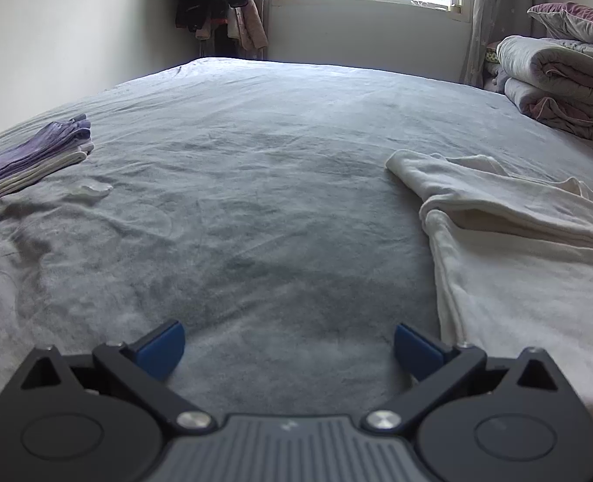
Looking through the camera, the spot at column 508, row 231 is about 21.4 cm away.
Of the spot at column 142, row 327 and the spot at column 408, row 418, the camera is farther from the spot at column 142, row 327.
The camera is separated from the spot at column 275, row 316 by 15.7 cm.
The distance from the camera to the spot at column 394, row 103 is 62.1 cm.
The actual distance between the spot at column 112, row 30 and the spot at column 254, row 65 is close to 110.9 cm.
